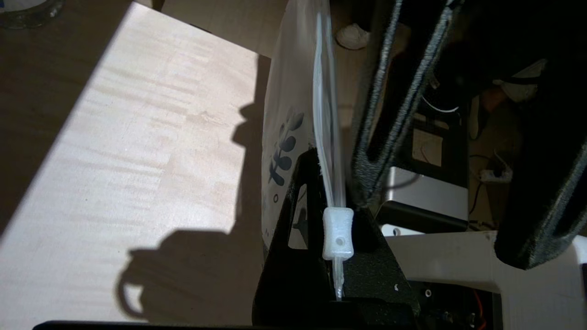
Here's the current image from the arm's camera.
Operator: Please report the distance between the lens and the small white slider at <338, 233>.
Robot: 0.072 metres
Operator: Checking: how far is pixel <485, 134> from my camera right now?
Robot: 1.548 metres
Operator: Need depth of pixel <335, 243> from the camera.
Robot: 0.071 metres
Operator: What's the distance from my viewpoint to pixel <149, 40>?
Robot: 0.263 metres
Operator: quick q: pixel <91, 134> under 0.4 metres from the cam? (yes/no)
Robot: Yes
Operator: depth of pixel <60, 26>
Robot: 0.241 metres
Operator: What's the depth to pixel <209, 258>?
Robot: 0.233 metres
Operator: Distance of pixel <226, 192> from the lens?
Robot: 0.251 metres
